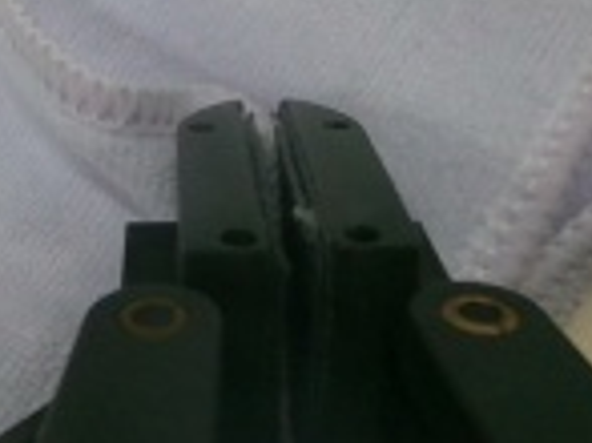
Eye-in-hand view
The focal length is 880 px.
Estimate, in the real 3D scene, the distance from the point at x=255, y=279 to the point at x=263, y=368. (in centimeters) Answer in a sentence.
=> The point at x=255, y=279 and the point at x=263, y=368 sit about 0.8 cm from each other.
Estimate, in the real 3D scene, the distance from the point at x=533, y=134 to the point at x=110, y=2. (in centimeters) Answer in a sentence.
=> The point at x=533, y=134 and the point at x=110, y=2 sit about 6.3 cm from each other.
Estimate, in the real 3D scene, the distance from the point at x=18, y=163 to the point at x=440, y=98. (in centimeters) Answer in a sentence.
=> The point at x=18, y=163 and the point at x=440, y=98 sit about 5.6 cm from each other.
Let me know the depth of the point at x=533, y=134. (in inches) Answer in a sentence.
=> Measured from the camera, the point at x=533, y=134 is 4.1 in away.
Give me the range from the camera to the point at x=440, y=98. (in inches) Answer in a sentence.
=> From the viewpoint of this photo, the point at x=440, y=98 is 4.3 in away.
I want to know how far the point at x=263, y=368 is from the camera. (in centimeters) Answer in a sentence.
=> The distance between the lens and the point at x=263, y=368 is 8.0 cm.
